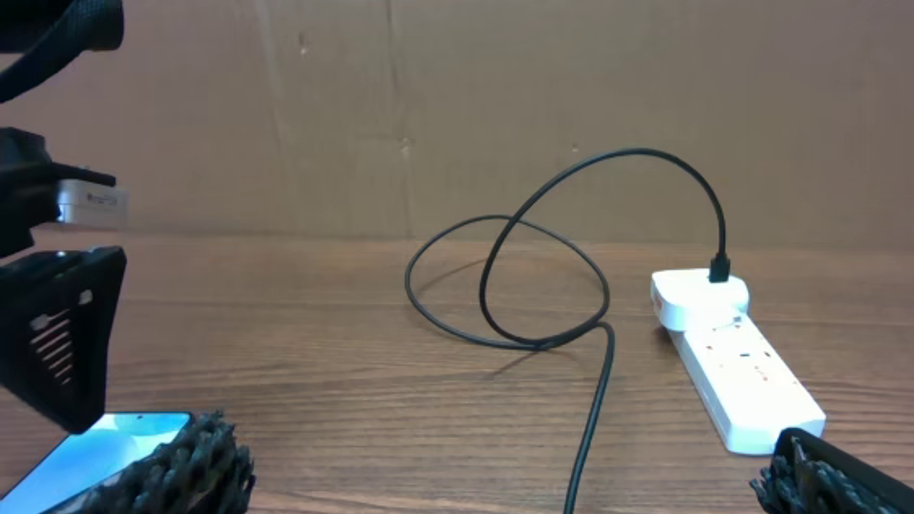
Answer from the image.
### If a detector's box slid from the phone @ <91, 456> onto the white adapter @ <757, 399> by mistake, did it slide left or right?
right

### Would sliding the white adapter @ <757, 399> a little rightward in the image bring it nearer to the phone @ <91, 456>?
no

